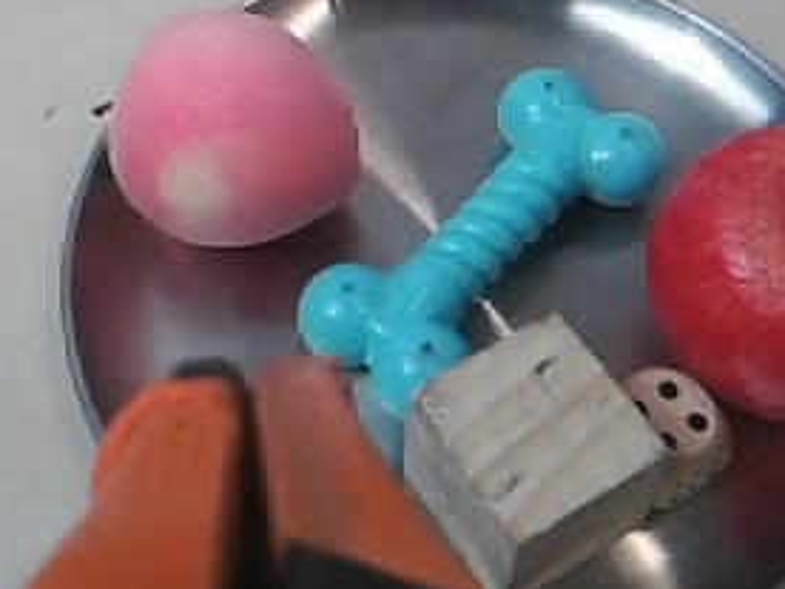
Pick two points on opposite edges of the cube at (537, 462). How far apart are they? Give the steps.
Actual size ≈ 6.0 cm
Opposite edges: (463, 362), (600, 547)
Apparent size = sqrt((600 - 463)^2 + (547 - 362)^2) = 230 px
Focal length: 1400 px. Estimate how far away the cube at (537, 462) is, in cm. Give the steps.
Depth = focal length * actual size / apparent size = 1400 * 6.0 / 230 = 36.5 cm
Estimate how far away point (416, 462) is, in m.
0.394
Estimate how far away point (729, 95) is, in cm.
47.9
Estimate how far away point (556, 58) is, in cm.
50.2
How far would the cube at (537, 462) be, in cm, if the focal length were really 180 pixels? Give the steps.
Depth = focal length * actual size / apparent size = 180 * 6.0 / 230 = 4.7 cm
